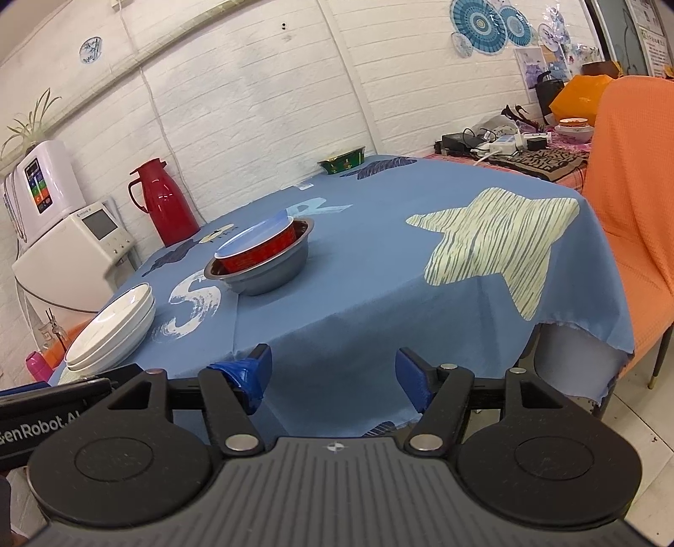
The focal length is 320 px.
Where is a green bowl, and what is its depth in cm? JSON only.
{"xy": [347, 160], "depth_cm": 91.7}
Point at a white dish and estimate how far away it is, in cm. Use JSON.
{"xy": [127, 346], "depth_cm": 31.2}
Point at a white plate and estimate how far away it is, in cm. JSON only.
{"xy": [132, 323], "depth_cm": 31.7}
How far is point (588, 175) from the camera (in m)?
0.577
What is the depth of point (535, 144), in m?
0.798
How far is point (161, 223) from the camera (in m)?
0.899
